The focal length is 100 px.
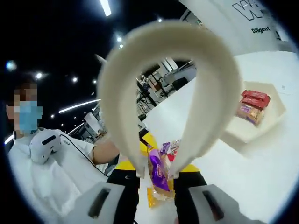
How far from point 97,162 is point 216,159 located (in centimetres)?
49.1

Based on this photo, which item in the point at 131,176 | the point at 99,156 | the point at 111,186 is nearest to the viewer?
the point at 111,186

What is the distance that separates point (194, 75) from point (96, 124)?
233.10 inches

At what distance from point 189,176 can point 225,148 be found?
5.11 inches

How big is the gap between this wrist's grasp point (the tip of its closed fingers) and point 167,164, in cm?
9.8

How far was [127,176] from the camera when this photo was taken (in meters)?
0.069

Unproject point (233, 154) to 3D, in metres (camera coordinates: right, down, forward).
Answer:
(0.140, 0.068, 0.123)

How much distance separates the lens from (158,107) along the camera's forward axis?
0.682 metres

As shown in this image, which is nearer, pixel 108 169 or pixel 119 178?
pixel 119 178

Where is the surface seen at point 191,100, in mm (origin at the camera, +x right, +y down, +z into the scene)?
(169, -72, 431)

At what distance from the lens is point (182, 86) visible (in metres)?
2.591

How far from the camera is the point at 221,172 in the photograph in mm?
115

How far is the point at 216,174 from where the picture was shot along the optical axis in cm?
11.9

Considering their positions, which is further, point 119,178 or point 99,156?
point 99,156

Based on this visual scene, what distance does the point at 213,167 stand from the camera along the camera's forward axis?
134 millimetres

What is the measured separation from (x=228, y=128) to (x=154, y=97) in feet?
13.867

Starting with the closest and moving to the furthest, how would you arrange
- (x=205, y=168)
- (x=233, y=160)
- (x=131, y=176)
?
(x=131, y=176) → (x=233, y=160) → (x=205, y=168)

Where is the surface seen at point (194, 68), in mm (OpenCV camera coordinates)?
(890, -1075, 1931)

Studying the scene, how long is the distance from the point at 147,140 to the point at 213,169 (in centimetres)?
13.4

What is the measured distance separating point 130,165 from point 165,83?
4.408m

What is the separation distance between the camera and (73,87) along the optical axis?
2886 millimetres

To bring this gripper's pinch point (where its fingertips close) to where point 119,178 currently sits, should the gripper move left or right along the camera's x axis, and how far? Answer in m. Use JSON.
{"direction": "left", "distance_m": 0.040}

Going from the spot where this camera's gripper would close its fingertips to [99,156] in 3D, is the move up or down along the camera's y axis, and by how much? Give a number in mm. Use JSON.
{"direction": "down", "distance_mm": 131}

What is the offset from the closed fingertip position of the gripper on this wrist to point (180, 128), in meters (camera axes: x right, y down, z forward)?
(0.071, -0.014, 0.179)

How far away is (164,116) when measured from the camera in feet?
1.567

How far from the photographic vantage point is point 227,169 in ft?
0.366
